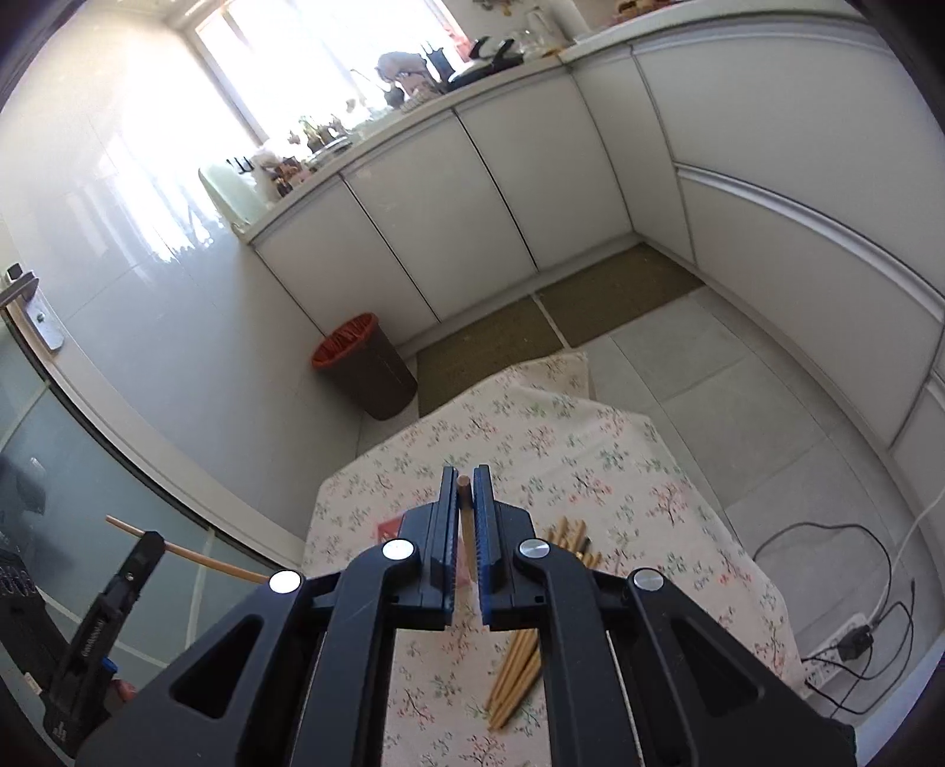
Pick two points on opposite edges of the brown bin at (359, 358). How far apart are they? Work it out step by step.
Real size ~ 21.3 cm
Opposite edges: (340, 387), (397, 352)
Apparent size = sqrt((397 - 340)**2 + (387 - 352)**2) = 67 px
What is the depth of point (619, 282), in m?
1.105
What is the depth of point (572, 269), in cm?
124.7
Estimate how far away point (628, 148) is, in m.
0.814
